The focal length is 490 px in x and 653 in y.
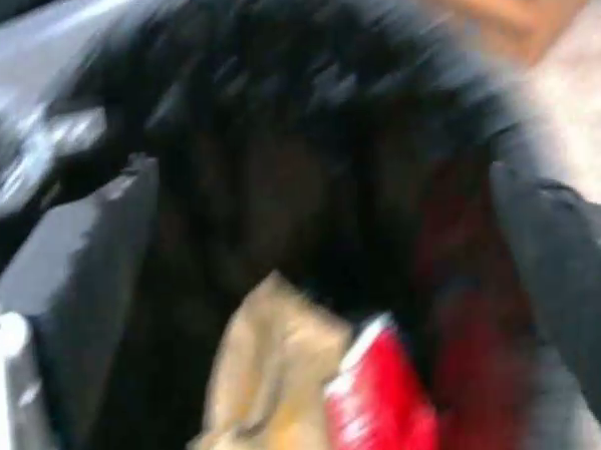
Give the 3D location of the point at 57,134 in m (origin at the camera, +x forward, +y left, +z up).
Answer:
(0.249, 0.126, 0.035)

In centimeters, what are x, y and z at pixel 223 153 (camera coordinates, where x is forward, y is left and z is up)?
(33.3, 5.3, 3.7)

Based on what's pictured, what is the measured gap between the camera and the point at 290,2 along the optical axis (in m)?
0.264

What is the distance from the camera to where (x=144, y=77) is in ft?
0.926

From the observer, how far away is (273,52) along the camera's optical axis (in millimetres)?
287

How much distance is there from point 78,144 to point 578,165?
70.2 centimetres

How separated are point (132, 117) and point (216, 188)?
7.8 centimetres

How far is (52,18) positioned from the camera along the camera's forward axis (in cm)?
64.8

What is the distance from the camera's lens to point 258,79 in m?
0.300

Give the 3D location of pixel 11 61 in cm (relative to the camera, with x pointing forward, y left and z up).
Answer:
(62.4, 38.1, 16.2)

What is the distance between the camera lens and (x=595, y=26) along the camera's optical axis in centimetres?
92.8

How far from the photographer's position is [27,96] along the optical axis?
25.64 inches

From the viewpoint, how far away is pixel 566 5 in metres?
0.910

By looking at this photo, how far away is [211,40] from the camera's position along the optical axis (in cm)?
28.4
